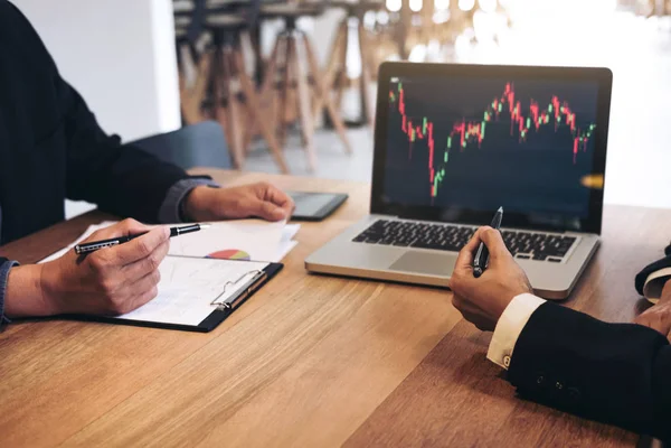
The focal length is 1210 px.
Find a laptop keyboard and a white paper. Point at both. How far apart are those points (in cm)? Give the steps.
Laptop keyboard: pixel (462, 235), depth ≈ 144.2 cm
White paper: pixel (194, 289), depth ≈ 131.7 cm
Difference across the image ≈ 31.1 cm
Depth difference = 144.2 − 131.7 = 12.5 cm
Straight-line distance = √(difference across the image² + depth difference²) = √(31.1² + 12.5²) = 33.5 cm
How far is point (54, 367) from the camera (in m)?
1.166
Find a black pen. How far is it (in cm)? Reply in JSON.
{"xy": [129, 238], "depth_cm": 128.2}
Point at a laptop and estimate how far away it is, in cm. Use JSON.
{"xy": [480, 173], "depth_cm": 148.7}
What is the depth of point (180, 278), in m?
1.349
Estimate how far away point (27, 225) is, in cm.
167.9
